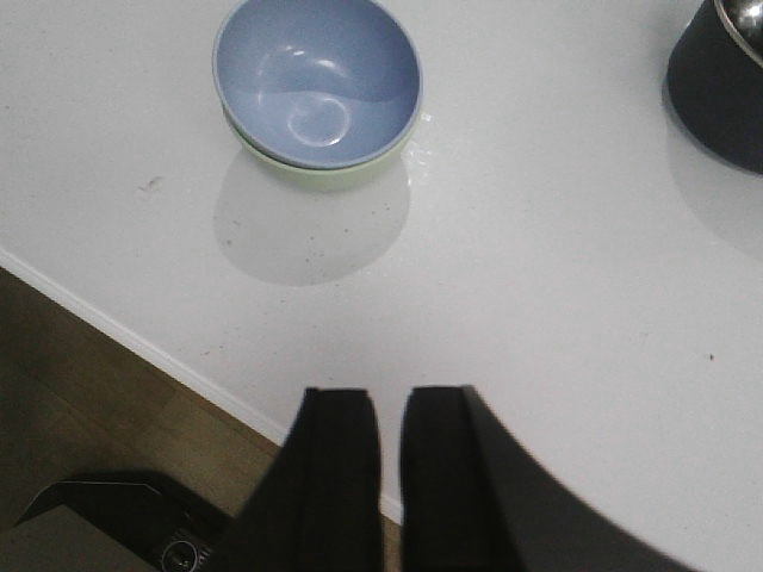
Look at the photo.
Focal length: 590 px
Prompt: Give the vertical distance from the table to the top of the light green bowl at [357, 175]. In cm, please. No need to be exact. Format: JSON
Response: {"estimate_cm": 5}

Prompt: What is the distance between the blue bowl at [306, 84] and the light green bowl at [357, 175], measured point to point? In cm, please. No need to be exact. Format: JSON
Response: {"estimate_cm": 10}

